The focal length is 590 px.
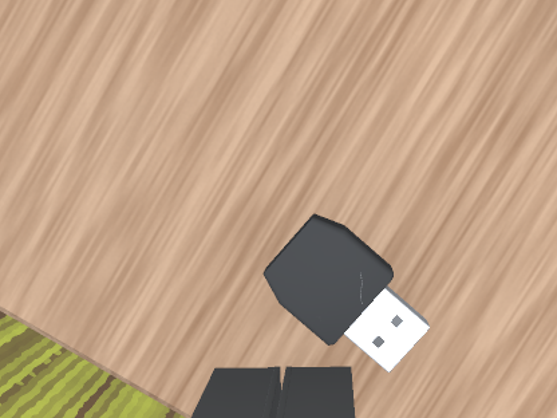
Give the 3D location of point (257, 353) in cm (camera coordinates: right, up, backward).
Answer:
(-0.4, -2.9, -12.3)

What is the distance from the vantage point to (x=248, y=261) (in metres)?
0.120

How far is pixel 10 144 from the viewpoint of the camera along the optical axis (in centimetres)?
12.1

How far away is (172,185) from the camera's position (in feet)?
0.392

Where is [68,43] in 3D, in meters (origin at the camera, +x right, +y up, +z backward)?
(-0.040, 0.032, -0.117)

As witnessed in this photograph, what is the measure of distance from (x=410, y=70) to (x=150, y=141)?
5.3 cm

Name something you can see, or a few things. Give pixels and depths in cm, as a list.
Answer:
- USB stick (344, 292): 11.1 cm

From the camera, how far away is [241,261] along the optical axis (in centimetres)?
12.0

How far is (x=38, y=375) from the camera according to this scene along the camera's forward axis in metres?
0.735

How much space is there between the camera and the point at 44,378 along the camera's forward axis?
0.737m

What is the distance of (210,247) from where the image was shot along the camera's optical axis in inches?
4.74

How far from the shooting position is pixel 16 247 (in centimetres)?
12.4
